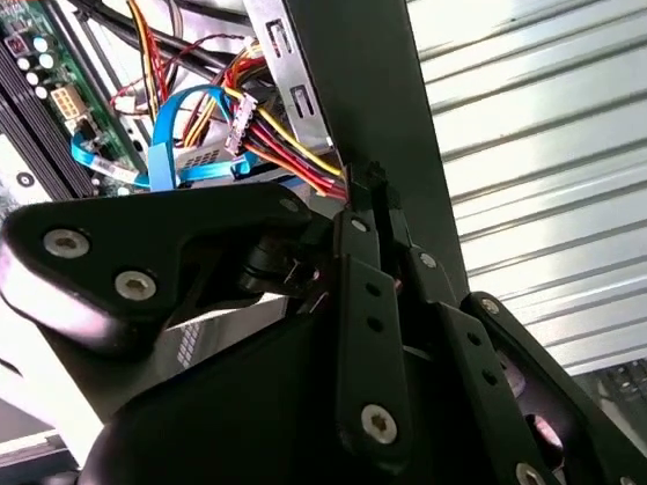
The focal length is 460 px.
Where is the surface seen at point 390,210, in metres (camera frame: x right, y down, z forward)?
(0.021, -0.010, 0.145)

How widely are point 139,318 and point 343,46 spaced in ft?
0.372

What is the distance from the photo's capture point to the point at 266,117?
0.158 meters

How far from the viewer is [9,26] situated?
0.913 feet

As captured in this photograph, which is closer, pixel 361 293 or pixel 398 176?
pixel 361 293

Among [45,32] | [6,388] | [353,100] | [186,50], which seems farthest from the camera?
[45,32]

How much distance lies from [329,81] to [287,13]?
0.98 inches

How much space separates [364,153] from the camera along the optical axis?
0.166m

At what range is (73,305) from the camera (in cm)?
6.6

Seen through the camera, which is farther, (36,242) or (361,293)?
(361,293)

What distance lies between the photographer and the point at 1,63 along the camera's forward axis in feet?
0.933

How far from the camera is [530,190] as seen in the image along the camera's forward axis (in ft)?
1.227

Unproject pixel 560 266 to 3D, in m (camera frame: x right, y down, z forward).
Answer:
(0.219, 0.022, 0.416)

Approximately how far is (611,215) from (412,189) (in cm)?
30.4

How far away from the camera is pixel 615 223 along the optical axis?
39.4cm

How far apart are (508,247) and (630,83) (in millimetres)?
156

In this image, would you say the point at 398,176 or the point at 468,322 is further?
the point at 398,176

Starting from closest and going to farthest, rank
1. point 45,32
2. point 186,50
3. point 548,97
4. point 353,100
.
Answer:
point 353,100, point 186,50, point 45,32, point 548,97

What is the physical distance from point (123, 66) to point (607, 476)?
330mm

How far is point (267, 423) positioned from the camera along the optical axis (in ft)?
0.217

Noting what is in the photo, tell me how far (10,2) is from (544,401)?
0.342 m

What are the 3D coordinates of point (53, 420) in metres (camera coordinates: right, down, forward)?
(-0.042, 0.028, 0.072)

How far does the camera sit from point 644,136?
34.9 centimetres
